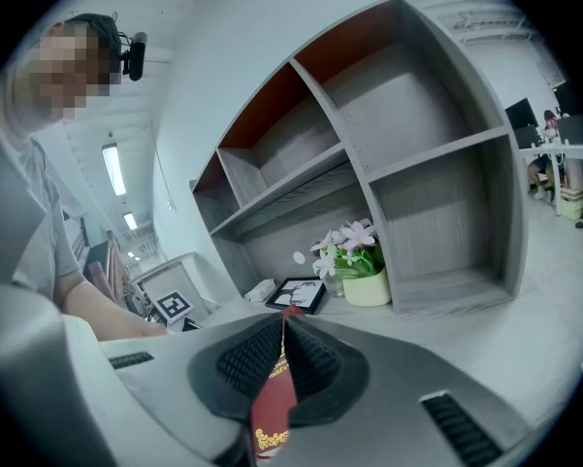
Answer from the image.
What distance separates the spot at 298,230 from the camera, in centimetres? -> It's 47 cm away.
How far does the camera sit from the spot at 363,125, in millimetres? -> Close to 263 mm.
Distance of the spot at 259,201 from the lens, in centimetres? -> It's about 35 cm away.
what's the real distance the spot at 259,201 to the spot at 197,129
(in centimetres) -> It's about 68 cm.
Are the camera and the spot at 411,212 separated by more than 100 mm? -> Yes.
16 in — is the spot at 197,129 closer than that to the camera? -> No.
